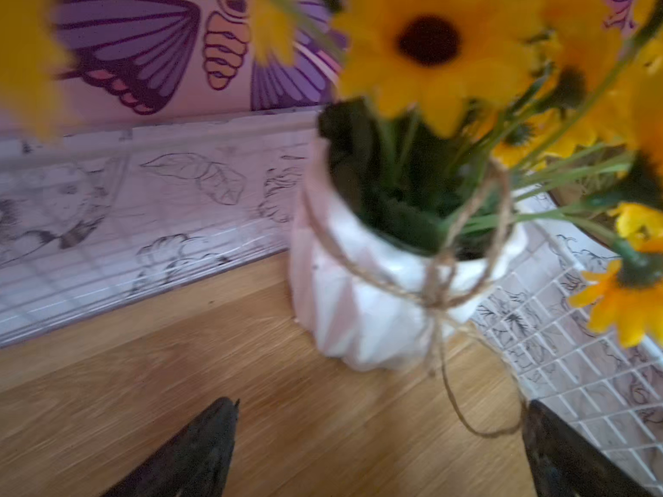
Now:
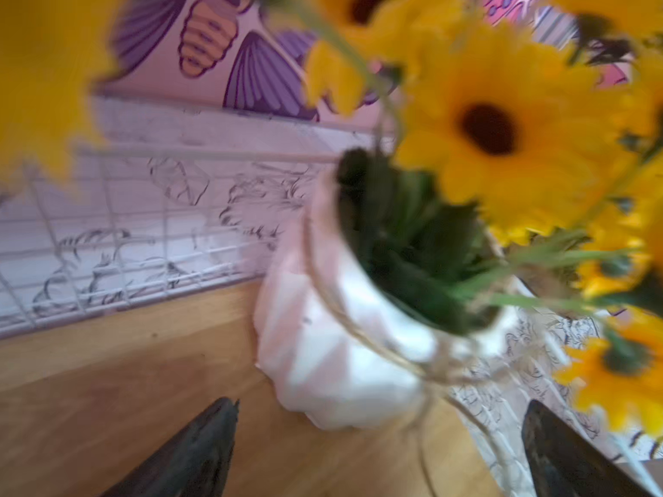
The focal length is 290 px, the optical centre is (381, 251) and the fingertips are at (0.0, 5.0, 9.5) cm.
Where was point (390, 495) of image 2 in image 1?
[425, 425]
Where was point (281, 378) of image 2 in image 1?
[314, 328]
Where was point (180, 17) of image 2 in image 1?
[199, 36]
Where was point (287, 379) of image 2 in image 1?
[317, 328]
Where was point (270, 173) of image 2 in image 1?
[298, 163]
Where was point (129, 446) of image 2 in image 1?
[201, 386]
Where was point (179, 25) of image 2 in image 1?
[200, 44]
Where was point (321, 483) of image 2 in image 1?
[360, 418]
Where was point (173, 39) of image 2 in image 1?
[198, 58]
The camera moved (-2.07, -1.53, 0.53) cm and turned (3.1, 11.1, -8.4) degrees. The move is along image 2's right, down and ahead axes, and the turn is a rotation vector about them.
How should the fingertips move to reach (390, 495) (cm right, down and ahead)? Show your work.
Same point in image 1: (425, 425)
Lens distortion: small
Without the rotation = (425, 425) rotated by (-3.1, -11.1, 8.4) degrees = (341, 447)
Parallax in x = 341 − 390 = -49 px
Pixels from centre = 341 − 381 = -40 px
Depth = (focal length × move right − pixels from centre × move ahead) / parallax = (290 × (-2.07) − (-40) × 0.53) / (-49) = (-600.3 − (-21.2)) / (-49) = -579.1 / (-49) = 11.8 cm
Right of the camera ≈ 0.4 cm
Down from the camera ≈ 9.3 cm
From the fingertips = (right, down, depth) − fingertips = (0.4, 9.3, 11.8) − (0.0, 5.0, 9.5) = (0.4, 4.3, 2.3) cm
Between the fingers? no
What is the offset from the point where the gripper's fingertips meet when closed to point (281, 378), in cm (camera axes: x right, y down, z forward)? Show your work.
Same point in image 1: (314, 328)
Lens distortion: small
Without the rotation = (314, 328) rotated by (-3.1, -11.1, 8.4) degrees = (237, 335)
Parallax in x = 237 − 281 = -44 px
Pixels from centre = 237 − 381 = -144 px
Depth = (focal length × move right − pixels from centre × move ahead) / parallax = (290 × (-2.07) − (-144) × 0.53) / (-44) = (-600.3 − (-76.32)) / (-44) = -523.98 / (-44) = 11.9 cm
Right of the camera ≈ -4.1 cm
Down from the camera ≈ 4.9 cm
From the fingertips = (right, down, depth) − fingertips = (-4.1, 4.9, 11.9) − (0.0, 5.0, 9.5) = (-4.1, -0.1, 2.4) cm
Between the fingers? no
